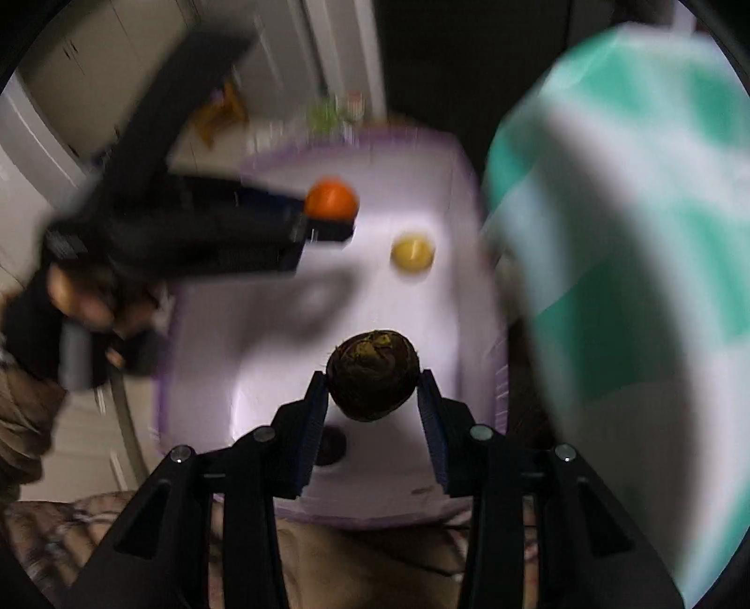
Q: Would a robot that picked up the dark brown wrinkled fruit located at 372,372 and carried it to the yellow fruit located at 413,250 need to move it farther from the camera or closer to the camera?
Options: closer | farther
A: farther
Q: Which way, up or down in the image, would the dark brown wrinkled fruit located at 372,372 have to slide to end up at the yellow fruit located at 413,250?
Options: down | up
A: up
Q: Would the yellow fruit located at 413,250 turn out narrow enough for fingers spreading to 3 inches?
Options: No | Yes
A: Yes
